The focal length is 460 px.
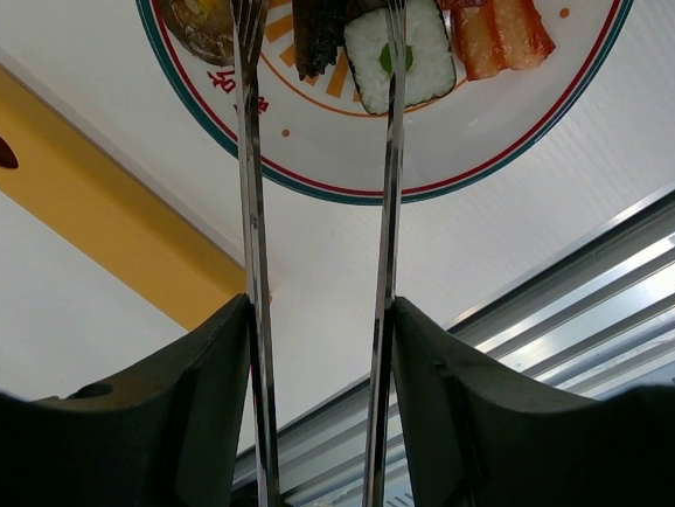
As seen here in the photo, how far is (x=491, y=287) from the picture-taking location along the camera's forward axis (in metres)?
0.277

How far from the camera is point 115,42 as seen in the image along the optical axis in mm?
221

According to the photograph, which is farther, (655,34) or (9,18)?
(9,18)

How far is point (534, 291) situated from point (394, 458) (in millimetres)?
188

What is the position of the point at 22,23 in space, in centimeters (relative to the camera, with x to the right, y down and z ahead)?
(-15.7, -11.5, 22.1)

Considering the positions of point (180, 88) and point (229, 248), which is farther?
point (229, 248)

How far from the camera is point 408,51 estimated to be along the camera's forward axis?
0.187 meters

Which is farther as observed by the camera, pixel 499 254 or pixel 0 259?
pixel 0 259

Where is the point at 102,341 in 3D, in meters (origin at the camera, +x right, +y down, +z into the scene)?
(-0.178, 0.067, 0.340)

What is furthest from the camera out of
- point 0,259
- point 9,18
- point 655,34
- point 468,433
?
point 0,259

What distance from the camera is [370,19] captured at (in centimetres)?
18.3

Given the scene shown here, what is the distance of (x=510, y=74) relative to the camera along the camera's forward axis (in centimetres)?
20.1

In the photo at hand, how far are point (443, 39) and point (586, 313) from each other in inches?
7.57

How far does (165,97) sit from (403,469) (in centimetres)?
33.4

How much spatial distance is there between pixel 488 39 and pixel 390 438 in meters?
0.294

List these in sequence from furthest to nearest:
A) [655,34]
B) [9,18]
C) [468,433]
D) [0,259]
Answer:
[0,259], [9,18], [655,34], [468,433]

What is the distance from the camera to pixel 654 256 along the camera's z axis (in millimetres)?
255

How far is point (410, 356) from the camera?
116 mm

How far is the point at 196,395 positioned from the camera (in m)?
0.081

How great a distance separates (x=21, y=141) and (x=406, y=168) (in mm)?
197

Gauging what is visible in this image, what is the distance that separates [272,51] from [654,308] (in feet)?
0.860

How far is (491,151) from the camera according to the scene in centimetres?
21.3

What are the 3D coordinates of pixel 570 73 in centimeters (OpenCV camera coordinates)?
(9.8, -7.6, 19.1)
